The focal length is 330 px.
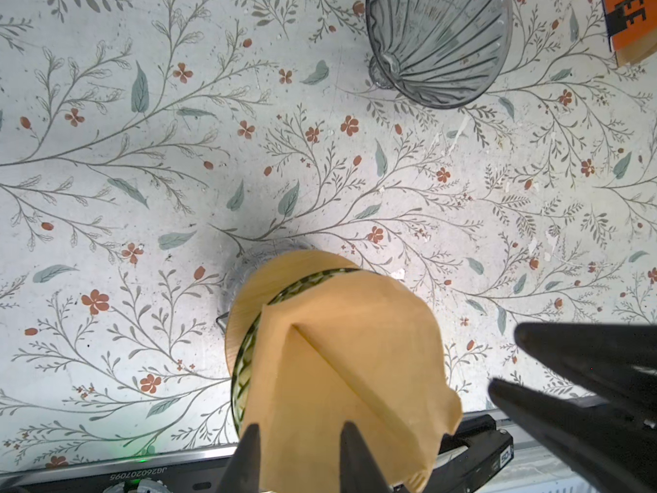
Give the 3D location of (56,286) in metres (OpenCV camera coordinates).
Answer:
(-0.214, 0.029, 0.237)

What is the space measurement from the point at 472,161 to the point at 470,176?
0.01 metres

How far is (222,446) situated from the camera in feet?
0.94

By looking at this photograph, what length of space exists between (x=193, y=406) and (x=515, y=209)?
1.204ft

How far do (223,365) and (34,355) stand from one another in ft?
0.48

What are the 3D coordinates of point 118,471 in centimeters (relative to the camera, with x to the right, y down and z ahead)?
(-18.1, 18.0, 26.0)

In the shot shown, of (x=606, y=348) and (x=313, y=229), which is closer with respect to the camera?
(x=606, y=348)

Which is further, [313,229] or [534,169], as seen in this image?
[534,169]

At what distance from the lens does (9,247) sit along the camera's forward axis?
22.6 cm

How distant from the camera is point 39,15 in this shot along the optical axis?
0.732 feet

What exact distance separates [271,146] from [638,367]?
0.836 ft

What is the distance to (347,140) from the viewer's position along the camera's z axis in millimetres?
303

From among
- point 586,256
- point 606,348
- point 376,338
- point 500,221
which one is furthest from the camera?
point 586,256

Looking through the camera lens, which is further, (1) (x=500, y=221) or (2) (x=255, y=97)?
(1) (x=500, y=221)

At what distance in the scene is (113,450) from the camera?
10.15 inches

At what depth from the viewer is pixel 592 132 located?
38.9 cm

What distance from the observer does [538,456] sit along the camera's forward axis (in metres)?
0.40

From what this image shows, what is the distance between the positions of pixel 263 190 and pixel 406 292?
17.6 centimetres

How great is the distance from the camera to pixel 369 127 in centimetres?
30.9

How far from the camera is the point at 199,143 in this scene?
10.38 inches

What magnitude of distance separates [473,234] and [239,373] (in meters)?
0.29

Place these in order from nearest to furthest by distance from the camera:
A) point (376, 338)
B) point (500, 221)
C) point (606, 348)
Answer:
point (606, 348) → point (376, 338) → point (500, 221)

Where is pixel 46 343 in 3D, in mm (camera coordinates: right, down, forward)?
(-223, 72, 237)
